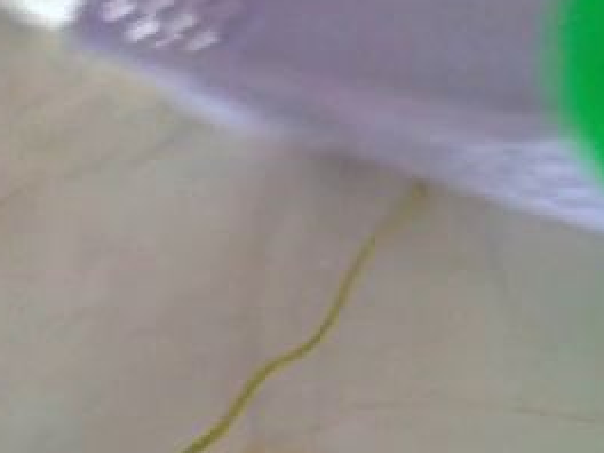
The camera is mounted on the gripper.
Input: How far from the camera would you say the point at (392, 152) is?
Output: 34.1 cm
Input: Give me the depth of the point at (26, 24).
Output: 61.6 cm
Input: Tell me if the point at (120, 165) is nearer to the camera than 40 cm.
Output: no
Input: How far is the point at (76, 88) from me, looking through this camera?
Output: 54.1 cm
